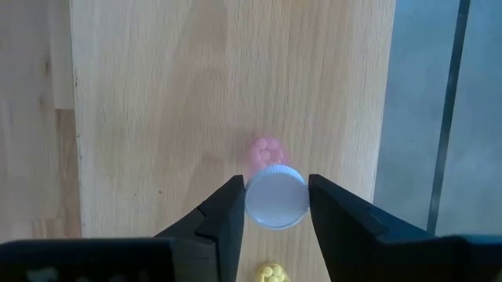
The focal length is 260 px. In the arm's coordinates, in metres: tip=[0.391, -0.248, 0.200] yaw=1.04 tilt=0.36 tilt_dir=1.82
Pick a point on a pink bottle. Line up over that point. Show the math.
Pink bottle: pixel (270, 192)
Where the gripper would land: (280, 184)
Gap right in the picture ~ -0.008 m
Gap up in the picture ~ -0.001 m
Picture right, in the arm's axes = (cos(yaw), sin(yaw)) = (cos(1.04), sin(1.04)) = (0.506, 0.862)
Picture up, in the arm's axes = (-sin(yaw), cos(yaw)) = (-0.862, 0.506)
Move = gap right * picture right + gap up * picture up = -0.008 * (0.506, 0.862) + (-0.001) * (-0.862, 0.506) = (-0.003, -0.007) m
Target = tip + move = (0.391, -0.248) + (-0.003, -0.007) = (0.388, -0.255) m
Length of the move = sqrt((-0.003)**2 + (-0.007)**2) = 0.008 m
Lined up already (within 0.02 m)? 0.008 < 0.02, so yes
